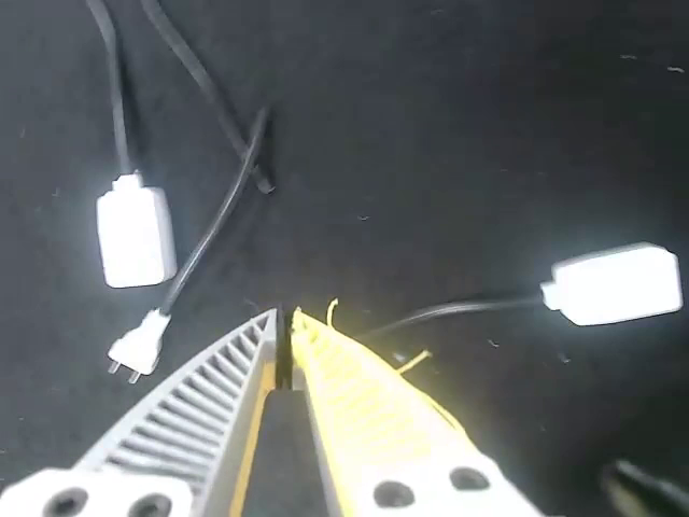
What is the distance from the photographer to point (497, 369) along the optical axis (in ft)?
0.859

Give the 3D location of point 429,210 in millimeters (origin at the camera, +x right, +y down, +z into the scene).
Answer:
(51, -22, 255)

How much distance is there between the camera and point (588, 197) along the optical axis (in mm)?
245

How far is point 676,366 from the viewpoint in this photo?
0.817 ft

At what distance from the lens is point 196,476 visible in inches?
2.97

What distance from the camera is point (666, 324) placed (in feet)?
0.811

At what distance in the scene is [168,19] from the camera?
259mm

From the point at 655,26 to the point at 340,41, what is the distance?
5.90 inches

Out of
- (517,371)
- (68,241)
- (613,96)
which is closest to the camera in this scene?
(613,96)

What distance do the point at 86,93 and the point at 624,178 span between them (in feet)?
0.944

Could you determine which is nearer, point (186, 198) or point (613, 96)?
point (613, 96)

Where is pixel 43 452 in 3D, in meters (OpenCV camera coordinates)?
(-0.183, 0.128, 0.312)

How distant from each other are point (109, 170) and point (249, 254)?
0.309 ft

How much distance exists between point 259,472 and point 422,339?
12.4cm

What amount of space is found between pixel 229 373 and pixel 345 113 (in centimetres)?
18.2

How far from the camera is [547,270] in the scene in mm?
252

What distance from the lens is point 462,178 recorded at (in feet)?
0.824

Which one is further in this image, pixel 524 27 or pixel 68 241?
pixel 68 241

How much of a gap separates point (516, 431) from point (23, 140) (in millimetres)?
322

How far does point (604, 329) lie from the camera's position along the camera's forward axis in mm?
252

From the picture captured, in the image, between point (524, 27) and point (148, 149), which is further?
point (148, 149)

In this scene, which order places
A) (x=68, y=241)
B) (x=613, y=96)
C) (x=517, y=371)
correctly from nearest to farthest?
(x=613, y=96), (x=517, y=371), (x=68, y=241)

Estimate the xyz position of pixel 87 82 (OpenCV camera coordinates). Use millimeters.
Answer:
(-136, -94, 274)
